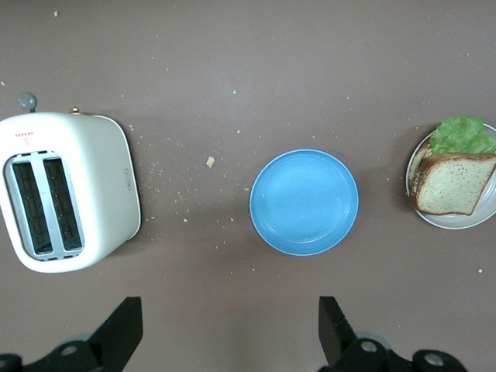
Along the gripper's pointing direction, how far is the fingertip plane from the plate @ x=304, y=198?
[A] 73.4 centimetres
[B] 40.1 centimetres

[B]

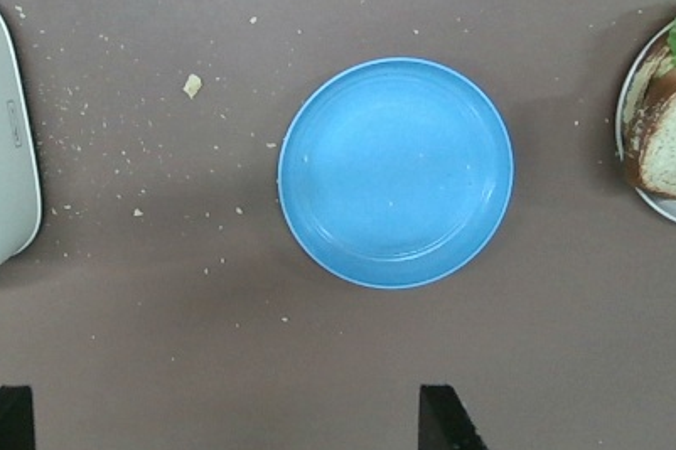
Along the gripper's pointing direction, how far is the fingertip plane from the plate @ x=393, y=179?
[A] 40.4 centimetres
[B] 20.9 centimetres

[A]

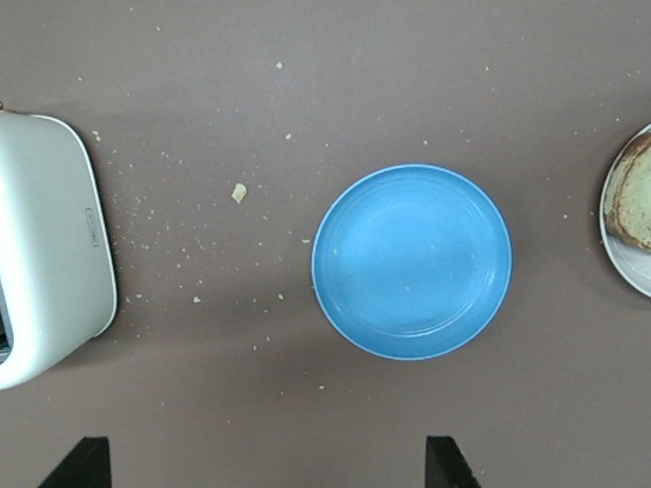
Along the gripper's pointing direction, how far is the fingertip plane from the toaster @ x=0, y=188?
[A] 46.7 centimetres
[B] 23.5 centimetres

[B]

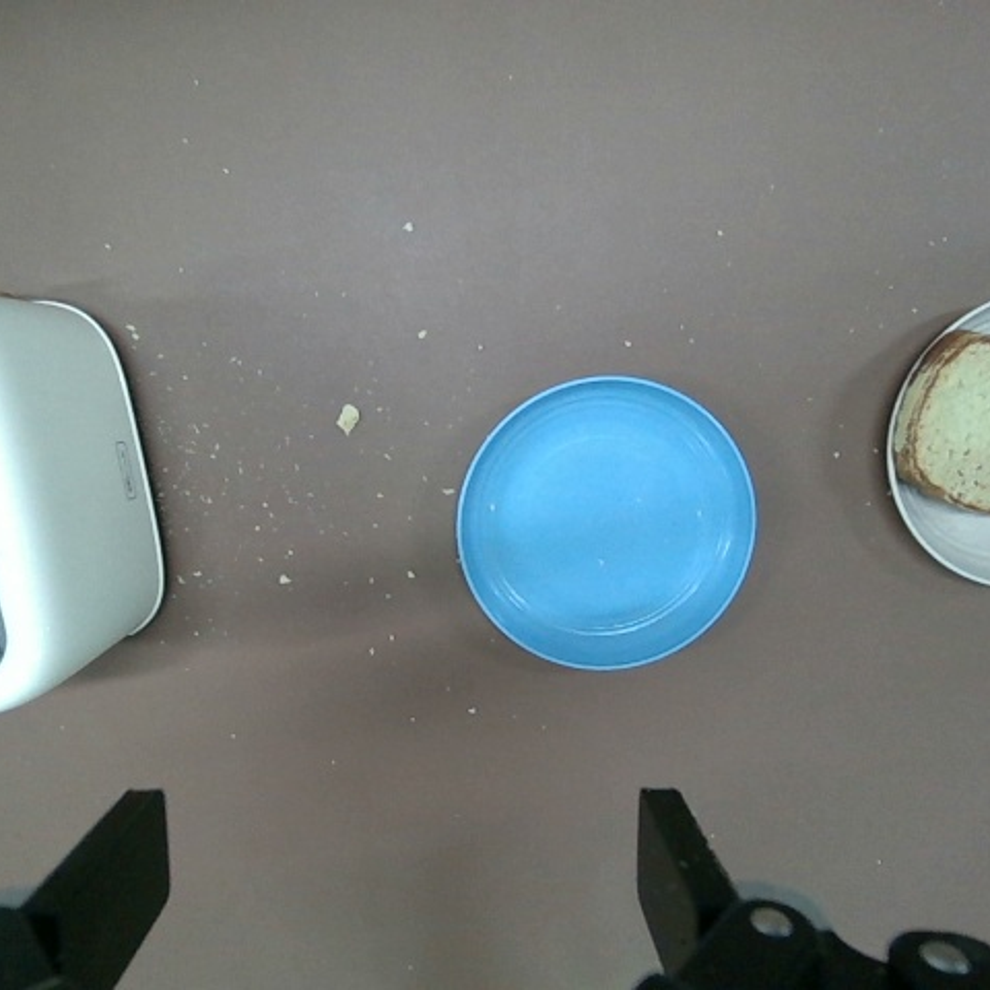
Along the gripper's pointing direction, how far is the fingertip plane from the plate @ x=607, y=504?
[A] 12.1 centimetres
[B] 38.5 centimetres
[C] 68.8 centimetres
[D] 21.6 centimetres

[B]

